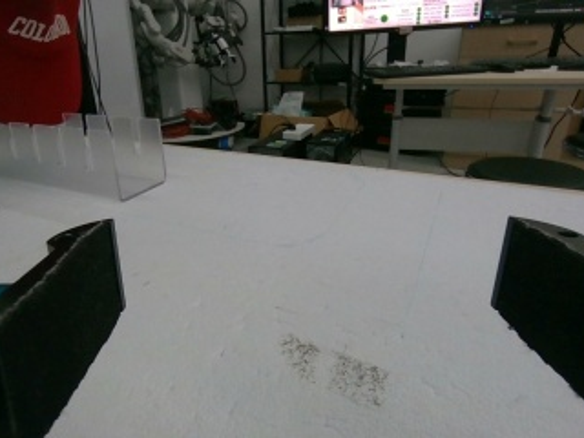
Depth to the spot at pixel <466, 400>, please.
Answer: 16.5 centimeters
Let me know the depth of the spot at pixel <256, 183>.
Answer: 40.5 centimeters
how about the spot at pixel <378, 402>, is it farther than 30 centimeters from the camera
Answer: no
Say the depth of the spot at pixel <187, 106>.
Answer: 328.3 centimeters
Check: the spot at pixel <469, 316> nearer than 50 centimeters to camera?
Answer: yes
